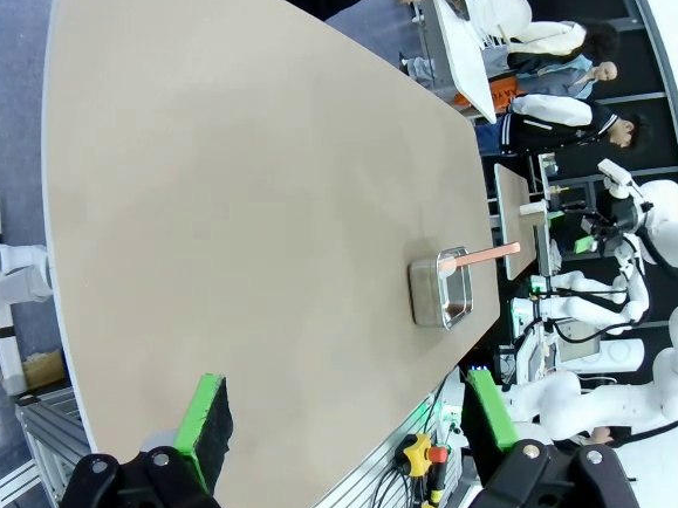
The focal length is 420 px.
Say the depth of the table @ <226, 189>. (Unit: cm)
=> 37.0 cm.
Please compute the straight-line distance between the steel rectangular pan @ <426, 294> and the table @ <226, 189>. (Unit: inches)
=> 15.3 in.
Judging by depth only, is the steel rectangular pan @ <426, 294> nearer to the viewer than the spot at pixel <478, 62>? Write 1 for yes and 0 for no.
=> 1
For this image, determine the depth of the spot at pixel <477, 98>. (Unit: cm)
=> 139.3 cm.
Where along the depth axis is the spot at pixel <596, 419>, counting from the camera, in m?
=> 0.864 m.
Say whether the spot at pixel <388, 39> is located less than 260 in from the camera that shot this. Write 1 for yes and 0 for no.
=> 1
